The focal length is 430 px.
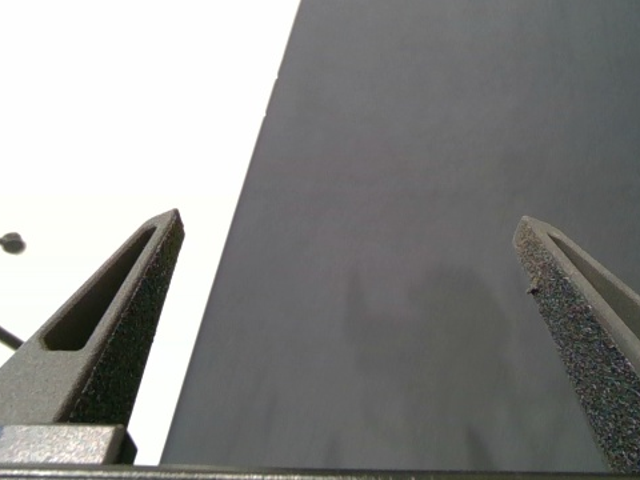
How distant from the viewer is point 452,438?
315 mm

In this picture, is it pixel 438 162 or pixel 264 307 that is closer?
pixel 264 307

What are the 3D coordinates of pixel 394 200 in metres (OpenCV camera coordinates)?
(0.072, -0.038, 0.423)

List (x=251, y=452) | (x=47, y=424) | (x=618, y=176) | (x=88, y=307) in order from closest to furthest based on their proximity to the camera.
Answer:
(x=47, y=424) < (x=88, y=307) < (x=251, y=452) < (x=618, y=176)

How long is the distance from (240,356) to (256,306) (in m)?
0.048

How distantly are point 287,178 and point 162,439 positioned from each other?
0.276 metres

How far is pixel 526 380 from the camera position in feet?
1.054

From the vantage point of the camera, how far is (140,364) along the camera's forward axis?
0.092m

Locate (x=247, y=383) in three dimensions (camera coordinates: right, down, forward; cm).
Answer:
(-6.3, 12.3, 37.1)

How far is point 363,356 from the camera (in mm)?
359

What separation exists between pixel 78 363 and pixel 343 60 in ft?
1.749

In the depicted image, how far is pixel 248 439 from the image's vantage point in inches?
13.73

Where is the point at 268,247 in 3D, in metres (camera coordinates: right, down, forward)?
(-0.051, 0.007, 0.430)

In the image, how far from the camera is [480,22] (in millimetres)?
517

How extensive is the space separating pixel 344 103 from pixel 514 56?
19.3 cm

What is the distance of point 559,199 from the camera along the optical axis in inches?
15.09

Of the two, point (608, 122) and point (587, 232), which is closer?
point (587, 232)

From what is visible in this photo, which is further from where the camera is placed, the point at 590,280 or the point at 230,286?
the point at 230,286

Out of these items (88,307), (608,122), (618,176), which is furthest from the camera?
(608,122)

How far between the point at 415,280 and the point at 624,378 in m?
0.300

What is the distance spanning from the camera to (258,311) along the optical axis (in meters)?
0.401

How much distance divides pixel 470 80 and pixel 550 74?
80 mm

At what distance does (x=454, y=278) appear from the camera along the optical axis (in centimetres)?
37.2
